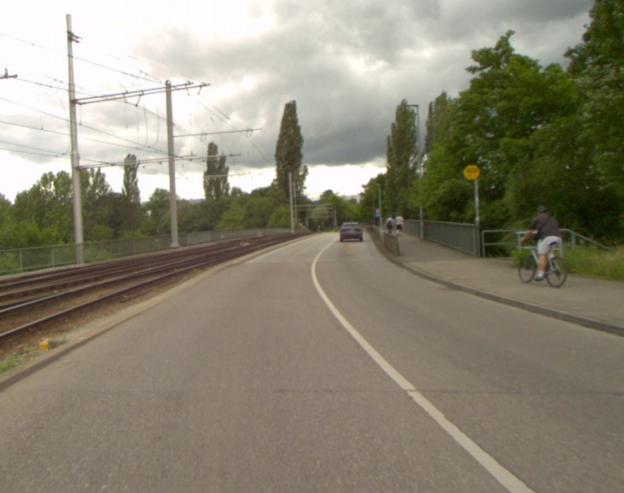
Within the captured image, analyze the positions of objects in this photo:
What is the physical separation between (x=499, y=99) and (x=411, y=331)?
2308cm

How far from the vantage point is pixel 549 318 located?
10.3 m

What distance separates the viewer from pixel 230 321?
9455 mm

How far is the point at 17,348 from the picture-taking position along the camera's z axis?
26.5 ft

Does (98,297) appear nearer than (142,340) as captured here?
No

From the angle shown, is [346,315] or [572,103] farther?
[572,103]

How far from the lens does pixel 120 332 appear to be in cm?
852

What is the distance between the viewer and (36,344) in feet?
27.4

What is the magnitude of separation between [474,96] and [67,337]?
2456cm

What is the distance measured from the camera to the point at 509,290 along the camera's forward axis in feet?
44.2

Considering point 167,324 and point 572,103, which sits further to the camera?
point 572,103

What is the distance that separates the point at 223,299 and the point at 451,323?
194 inches

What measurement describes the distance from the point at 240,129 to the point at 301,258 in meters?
14.4

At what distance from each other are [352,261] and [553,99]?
1219 cm

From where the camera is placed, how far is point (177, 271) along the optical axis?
791 inches

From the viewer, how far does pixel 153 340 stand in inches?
315

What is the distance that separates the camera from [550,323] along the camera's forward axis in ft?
32.8

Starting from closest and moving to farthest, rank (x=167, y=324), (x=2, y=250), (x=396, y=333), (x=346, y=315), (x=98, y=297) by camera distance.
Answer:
(x=396, y=333), (x=167, y=324), (x=346, y=315), (x=98, y=297), (x=2, y=250)

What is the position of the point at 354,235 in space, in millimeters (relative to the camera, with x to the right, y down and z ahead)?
(2469, -823, 40672)

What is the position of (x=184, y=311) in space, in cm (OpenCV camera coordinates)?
(-279, 137, 1093)

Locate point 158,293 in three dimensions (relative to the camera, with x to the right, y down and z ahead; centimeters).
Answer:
(-437, 131, 1418)

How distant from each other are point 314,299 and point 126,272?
988 cm

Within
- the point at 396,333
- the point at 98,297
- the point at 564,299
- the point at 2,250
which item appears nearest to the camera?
the point at 396,333
